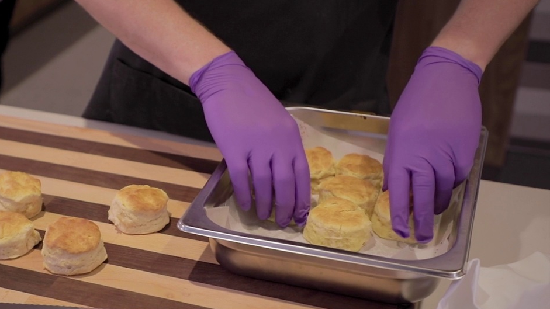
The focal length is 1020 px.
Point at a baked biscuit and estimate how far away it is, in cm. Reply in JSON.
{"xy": [6, 235], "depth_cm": 98.5}
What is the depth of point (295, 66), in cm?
122.6
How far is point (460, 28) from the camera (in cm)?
110.5
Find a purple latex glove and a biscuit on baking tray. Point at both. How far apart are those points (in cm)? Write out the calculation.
Purple latex glove: at (432, 139), depth ~ 99.5 cm
Biscuit on baking tray: at (338, 225), depth ~ 95.2 cm
Difference across the image ~ 13.0 cm
Depth difference = 99.5 - 95.2 = 4.3 cm
Distance = sqrt(difference across the image**2 + depth difference**2) = sqrt(13.0**2 + 4.3**2) = 13.7 cm
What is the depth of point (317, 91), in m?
1.27
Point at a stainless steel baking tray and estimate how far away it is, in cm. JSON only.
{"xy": [333, 259], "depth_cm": 88.7}
